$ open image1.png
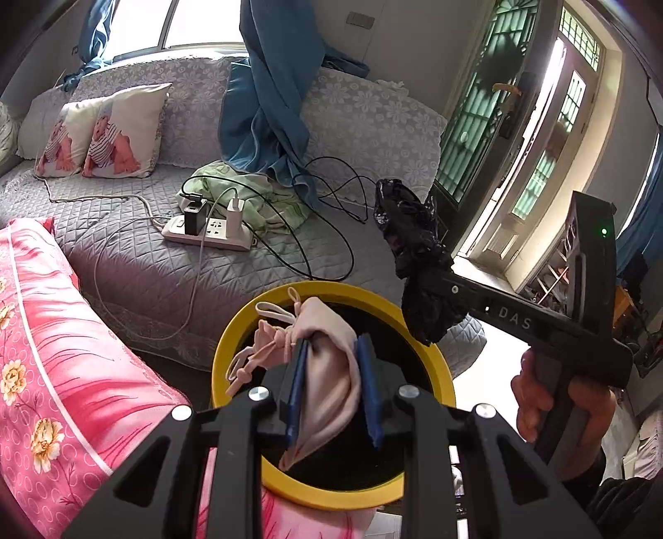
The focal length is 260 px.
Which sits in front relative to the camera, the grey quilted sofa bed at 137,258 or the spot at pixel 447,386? The spot at pixel 447,386
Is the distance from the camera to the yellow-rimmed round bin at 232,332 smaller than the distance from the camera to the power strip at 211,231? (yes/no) Yes
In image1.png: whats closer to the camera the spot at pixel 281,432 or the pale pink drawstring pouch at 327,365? The spot at pixel 281,432
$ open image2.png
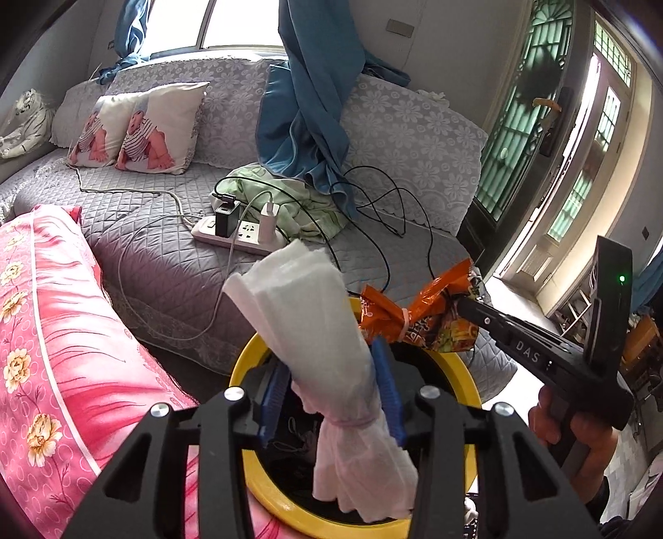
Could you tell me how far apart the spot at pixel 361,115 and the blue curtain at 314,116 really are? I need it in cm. 19.3 cm
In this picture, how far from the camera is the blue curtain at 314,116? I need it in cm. 64.5 cm
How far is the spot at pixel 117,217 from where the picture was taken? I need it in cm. 46.0 cm
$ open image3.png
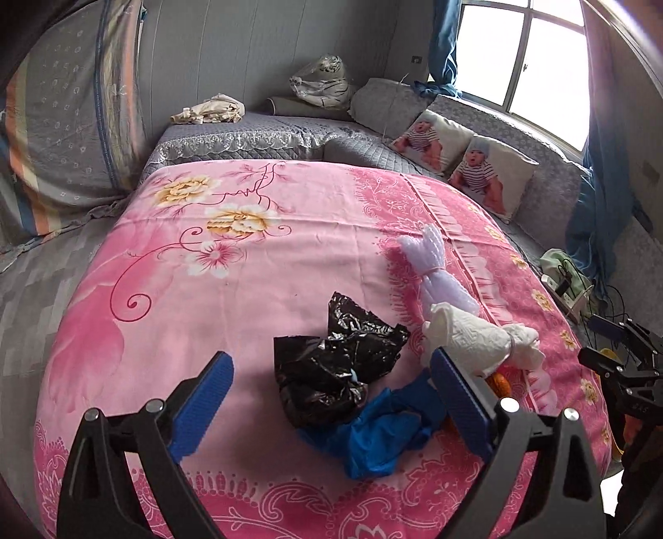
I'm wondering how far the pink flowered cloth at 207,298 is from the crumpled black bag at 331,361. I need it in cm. 14.4 cm
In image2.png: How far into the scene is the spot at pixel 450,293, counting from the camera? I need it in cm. 21.3 cm
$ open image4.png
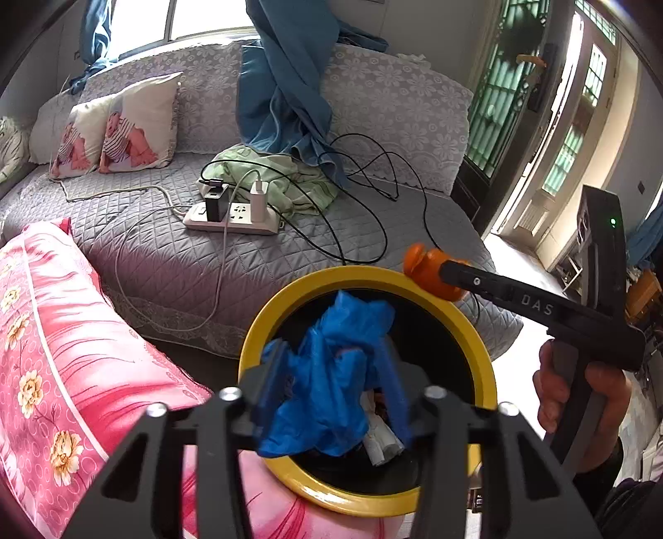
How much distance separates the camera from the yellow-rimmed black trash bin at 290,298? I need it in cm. 26.2 cm
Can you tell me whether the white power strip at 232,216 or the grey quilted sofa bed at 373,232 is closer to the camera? The white power strip
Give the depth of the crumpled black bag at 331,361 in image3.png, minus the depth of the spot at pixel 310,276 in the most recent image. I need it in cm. -13.9 cm
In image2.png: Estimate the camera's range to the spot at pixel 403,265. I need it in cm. 60.6 cm
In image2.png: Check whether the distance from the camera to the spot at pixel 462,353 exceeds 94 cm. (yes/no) No
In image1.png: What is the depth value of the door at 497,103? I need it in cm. 67.3 cm
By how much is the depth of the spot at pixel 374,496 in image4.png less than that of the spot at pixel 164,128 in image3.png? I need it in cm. 131.3 cm
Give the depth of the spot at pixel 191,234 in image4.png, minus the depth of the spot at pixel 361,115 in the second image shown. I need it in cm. -29.0 cm
